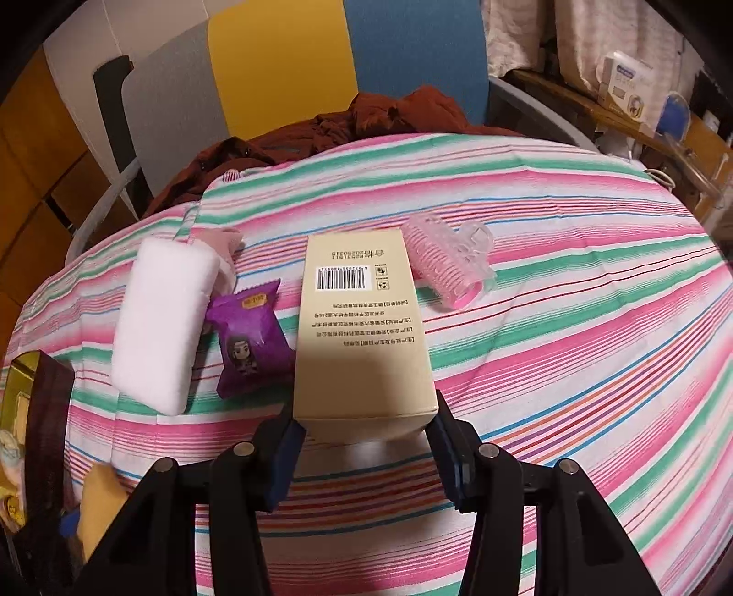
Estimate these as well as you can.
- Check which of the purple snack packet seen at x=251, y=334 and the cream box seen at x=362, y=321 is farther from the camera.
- The purple snack packet.
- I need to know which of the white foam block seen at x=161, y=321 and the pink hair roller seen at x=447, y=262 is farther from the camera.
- The pink hair roller.
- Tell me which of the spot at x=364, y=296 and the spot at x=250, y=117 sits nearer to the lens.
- The spot at x=364, y=296.
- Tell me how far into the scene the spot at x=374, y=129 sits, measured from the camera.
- 332 mm.
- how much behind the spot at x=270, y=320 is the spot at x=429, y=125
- 115 mm.
